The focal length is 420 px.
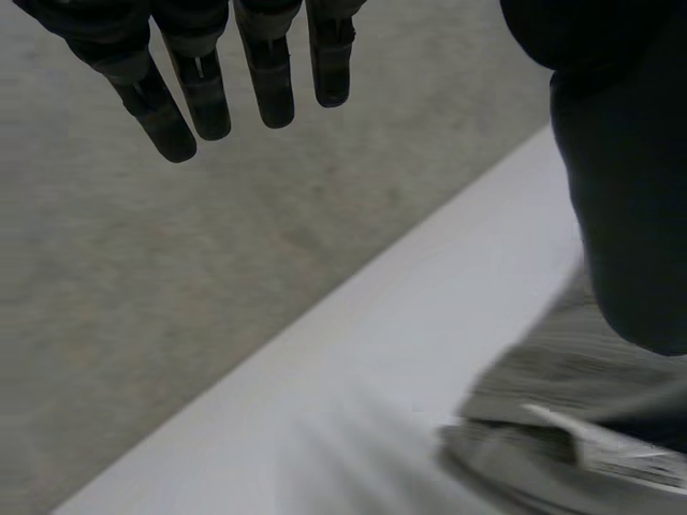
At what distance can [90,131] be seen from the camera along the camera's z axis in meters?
0.545

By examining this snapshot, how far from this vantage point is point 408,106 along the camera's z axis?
0.747 m

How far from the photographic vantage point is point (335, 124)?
69.0 cm

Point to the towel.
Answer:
(558,397)

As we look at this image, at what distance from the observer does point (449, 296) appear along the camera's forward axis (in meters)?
0.472

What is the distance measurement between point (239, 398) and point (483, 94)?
70.2 cm

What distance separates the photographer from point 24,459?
0.530m

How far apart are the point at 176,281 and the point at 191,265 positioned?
3.0cm

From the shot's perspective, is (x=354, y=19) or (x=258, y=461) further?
(x=354, y=19)

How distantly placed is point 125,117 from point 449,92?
551mm

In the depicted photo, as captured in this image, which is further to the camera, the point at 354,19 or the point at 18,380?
the point at 354,19

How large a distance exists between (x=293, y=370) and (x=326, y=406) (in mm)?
115

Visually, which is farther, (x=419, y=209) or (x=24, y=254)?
(x=419, y=209)

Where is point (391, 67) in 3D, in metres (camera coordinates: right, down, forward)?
(0.081, -0.338, 0.730)

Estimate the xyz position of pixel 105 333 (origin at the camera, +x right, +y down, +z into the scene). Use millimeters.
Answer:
(-321, 97, 562)

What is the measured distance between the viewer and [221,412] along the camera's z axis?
0.528m

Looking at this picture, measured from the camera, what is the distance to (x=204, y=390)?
61.5 centimetres

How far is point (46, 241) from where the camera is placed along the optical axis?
0.529 m
